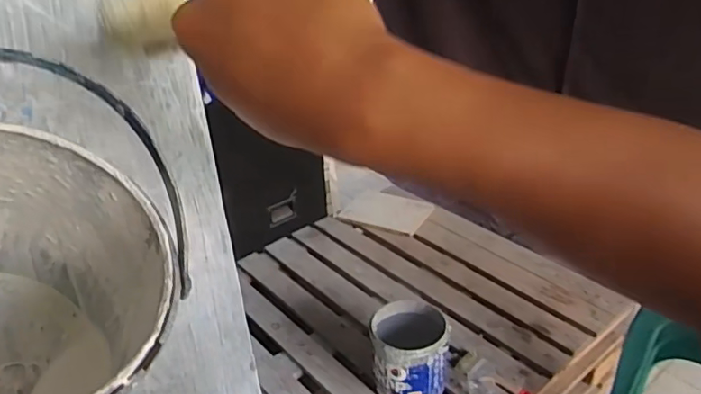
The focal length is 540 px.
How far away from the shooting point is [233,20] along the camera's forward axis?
0.256 m

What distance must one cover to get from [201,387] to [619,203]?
0.470 metres

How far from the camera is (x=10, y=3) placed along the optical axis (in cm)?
34.9

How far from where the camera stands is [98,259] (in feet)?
1.073

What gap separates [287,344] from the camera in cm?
149.2

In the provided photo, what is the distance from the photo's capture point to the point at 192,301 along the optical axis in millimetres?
522

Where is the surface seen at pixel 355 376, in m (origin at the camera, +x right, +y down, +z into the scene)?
(0.012, 0.460, 1.362)

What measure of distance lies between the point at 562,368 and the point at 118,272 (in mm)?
1327

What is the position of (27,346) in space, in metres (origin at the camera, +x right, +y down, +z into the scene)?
(-0.217, 0.101, 0.349)

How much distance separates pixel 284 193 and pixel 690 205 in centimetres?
167.7

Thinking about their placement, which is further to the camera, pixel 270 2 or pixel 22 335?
pixel 22 335

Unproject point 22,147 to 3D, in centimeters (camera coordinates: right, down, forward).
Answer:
(-16.8, -2.5, 27.1)

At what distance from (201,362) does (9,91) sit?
1.056 ft

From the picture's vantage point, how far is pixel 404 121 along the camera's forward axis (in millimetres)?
239

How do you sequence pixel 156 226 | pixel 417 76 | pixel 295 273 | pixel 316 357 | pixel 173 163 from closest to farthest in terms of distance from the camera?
pixel 417 76 < pixel 156 226 < pixel 173 163 < pixel 316 357 < pixel 295 273

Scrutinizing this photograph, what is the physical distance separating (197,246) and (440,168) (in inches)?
12.57

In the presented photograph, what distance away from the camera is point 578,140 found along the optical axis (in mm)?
252

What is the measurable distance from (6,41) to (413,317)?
109.6cm

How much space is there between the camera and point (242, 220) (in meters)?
1.818

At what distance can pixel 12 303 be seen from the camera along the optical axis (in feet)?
1.172

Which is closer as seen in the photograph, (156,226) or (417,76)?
(417,76)

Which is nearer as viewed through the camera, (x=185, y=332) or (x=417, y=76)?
(x=417, y=76)

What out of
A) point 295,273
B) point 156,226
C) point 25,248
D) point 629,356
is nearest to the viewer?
point 156,226
